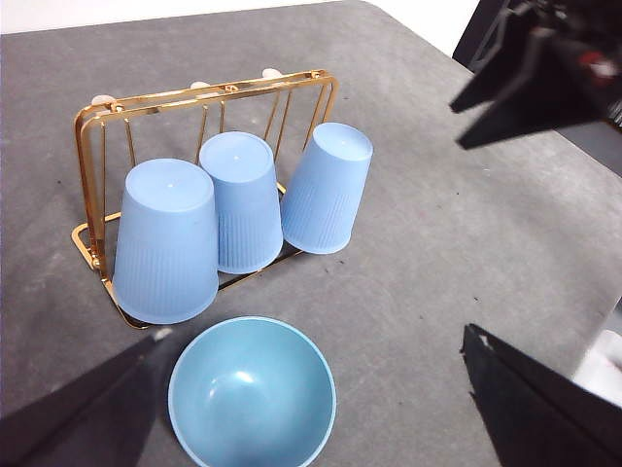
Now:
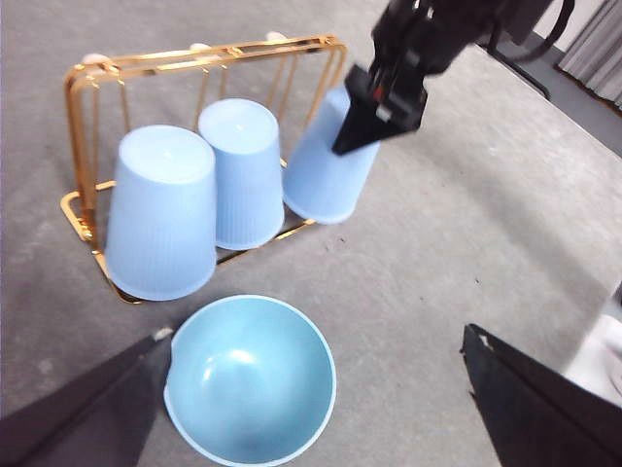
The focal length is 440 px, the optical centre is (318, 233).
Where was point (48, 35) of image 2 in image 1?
[58, 77]
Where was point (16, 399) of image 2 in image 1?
hidden
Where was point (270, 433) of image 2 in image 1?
[273, 451]
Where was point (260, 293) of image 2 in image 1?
[262, 315]
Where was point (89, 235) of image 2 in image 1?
[98, 264]
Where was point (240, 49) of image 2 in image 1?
[237, 86]
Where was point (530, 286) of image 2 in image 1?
[529, 302]
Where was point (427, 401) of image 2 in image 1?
[428, 418]
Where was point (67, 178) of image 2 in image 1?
[77, 211]
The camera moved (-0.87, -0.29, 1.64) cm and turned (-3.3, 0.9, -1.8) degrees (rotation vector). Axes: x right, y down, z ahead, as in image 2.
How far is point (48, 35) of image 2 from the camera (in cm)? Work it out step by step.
Match in image 1: (58, 77)
Lens distortion: small
Corrected for the turn = (58, 77) rotated by (3.3, -0.9, 1.8) degrees = (48, 38)
Disparity in y = 38 − 35 = 3 px, too small to triangulate
Depth ≈ 53.8 cm
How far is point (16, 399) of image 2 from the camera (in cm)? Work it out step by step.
Match in image 1: hidden, so can't triangulate
Depth ≈ 30.4 cm
